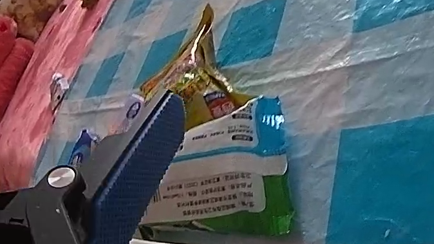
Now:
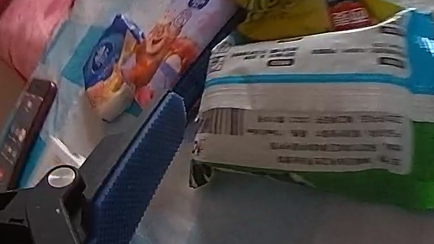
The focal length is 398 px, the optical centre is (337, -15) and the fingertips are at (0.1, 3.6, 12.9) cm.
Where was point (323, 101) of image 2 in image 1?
[202, 170]
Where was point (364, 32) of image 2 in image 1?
[223, 119]
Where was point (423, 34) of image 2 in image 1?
[269, 114]
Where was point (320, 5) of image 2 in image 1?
[202, 104]
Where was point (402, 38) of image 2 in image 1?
[249, 120]
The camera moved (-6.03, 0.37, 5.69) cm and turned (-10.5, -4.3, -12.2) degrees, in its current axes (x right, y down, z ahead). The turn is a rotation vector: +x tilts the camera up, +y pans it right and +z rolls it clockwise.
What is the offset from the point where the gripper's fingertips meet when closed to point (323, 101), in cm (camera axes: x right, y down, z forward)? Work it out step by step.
In image 1: (202, 170)
Lens distortion: too large to triangulate
Depth ≈ 12.6 cm
Right of the camera = (x − centre x) × depth ÷ focal length = (323 − 337) × 12.6 ÷ 398 = -0.4 cm
Down from the camera = (y − centre y) × depth ÷ focal length = (101 − (-15)) × 12.6 ÷ 398 = 3.7 cm
Offset = (right, down, depth) − fingertips = (-0.4, 3.7, 12.6) − (0.1, 3.6, 12.9) = (-0.5, 0.1, -0.3) cm
Is that point where the fingertips would close? yes
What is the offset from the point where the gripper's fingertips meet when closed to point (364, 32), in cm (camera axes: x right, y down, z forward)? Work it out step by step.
In image 1: (223, 119)
Lens distortion: too large to triangulate
Depth ≈ 13.7 cm
Right of the camera = (x − centre x) × depth ÷ focal length = (364 − 337) × 13.7 ÷ 398 = 0.9 cm
Down from the camera = (y − centre y) × depth ÷ focal length = (32 − (-15)) × 13.7 ÷ 398 = 1.6 cm
Offset = (right, down, depth) − fingertips = (0.9, 1.6, 13.7) − (0.1, 3.6, 12.9) = (0.8, -2.0, 0.8) cm
Is that point where the fingertips would close? maybe
